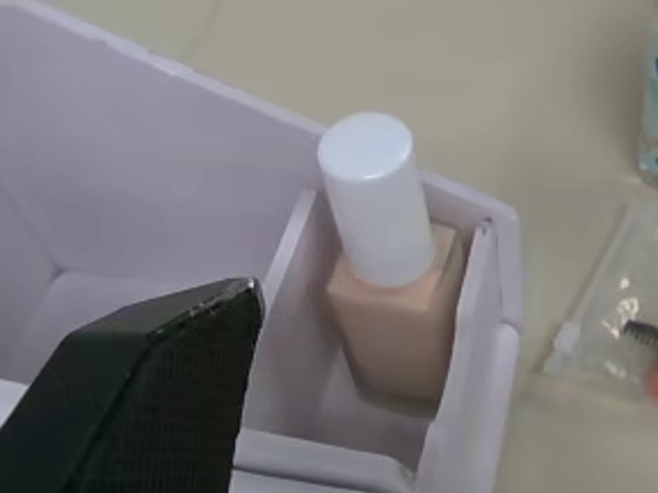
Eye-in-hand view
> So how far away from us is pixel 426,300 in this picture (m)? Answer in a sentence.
Pixel 426,300 is at a depth of 0.244 metres.
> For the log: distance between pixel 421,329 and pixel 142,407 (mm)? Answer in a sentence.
Pixel 142,407 lies at a distance from pixel 421,329 of about 179 millimetres.
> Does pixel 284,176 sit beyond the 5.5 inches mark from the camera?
Yes
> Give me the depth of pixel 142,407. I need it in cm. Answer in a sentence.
Pixel 142,407 sits 7.5 centimetres from the camera.
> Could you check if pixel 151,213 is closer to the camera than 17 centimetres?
No
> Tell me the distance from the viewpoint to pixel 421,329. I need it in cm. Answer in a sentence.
The range from the camera to pixel 421,329 is 24.8 centimetres.
